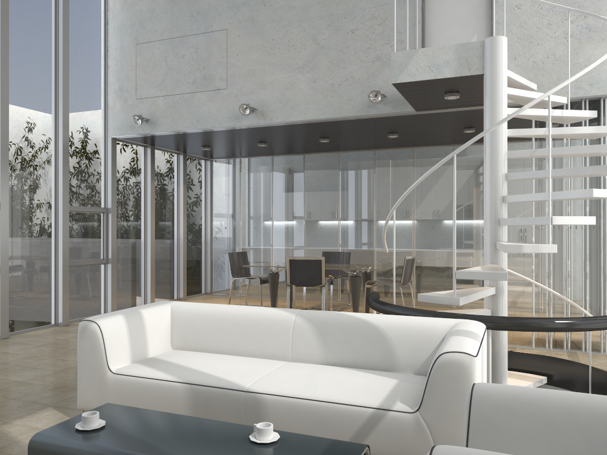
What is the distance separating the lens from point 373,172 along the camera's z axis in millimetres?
9175

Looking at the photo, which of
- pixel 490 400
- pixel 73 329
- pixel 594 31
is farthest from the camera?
pixel 73 329

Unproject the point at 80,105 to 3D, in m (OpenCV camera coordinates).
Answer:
(-3.18, -1.74, 7.50)

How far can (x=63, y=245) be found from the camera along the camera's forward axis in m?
7.07

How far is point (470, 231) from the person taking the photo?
8.58m

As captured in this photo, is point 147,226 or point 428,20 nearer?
point 428,20

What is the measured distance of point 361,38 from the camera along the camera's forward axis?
21.1ft

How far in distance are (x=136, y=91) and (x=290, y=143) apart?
2450 mm

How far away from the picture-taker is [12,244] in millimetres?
6492

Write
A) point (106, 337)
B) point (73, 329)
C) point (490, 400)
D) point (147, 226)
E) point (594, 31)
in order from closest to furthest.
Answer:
point (490, 400) → point (106, 337) → point (594, 31) → point (73, 329) → point (147, 226)

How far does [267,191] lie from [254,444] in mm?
7939

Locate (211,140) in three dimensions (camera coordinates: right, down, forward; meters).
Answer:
(-1.44, -1.37, 8.27)

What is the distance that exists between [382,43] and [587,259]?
132 inches

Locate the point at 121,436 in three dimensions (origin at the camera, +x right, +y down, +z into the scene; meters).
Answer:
(-0.81, 0.93, 2.33)

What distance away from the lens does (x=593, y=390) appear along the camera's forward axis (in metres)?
4.98

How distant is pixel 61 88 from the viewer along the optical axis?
7.07 meters

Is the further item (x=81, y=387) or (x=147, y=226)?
(x=147, y=226)

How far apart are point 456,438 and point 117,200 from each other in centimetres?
682

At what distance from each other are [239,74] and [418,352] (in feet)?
16.2

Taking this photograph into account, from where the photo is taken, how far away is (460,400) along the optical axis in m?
2.61

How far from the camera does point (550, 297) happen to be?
18.6 feet

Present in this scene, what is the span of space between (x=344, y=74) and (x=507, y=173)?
2.70m

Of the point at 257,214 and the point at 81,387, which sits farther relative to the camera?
the point at 257,214
